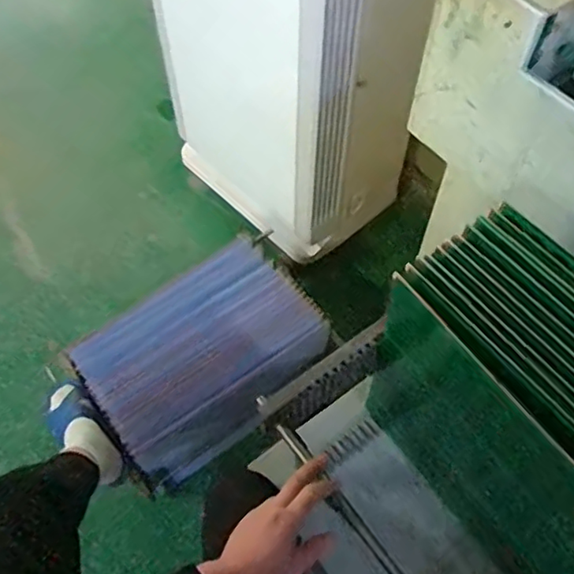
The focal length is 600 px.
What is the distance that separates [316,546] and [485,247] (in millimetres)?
391

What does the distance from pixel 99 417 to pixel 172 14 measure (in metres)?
1.141

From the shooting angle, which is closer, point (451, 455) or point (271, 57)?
point (451, 455)

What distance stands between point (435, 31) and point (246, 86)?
1.043m

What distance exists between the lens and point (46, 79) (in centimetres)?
245.5

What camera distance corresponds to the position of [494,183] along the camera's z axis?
854mm

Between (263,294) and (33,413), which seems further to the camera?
(33,413)

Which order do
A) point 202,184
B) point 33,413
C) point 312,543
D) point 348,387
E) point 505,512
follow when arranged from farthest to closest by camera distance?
1. point 202,184
2. point 33,413
3. point 348,387
4. point 505,512
5. point 312,543

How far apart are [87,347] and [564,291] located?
3.224 ft

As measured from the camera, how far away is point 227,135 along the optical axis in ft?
6.062

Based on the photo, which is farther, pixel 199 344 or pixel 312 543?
pixel 199 344

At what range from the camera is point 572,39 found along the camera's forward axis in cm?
77.7

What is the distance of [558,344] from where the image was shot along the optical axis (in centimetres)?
71.3

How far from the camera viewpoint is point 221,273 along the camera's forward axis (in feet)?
4.727

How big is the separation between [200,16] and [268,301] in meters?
0.875

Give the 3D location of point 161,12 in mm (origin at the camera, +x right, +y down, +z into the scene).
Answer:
(-356, -777, 1700)

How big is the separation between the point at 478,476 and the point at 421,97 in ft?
1.942

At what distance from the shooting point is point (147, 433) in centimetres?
118.4

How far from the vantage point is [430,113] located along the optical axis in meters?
0.890

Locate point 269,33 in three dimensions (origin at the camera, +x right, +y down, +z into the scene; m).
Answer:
(-0.049, -0.695, 1.648)

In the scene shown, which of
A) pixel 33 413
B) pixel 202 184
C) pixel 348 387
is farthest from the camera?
pixel 202 184

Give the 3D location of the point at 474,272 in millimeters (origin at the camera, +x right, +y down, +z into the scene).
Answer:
(223, -17, 716)

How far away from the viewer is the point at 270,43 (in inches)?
65.51
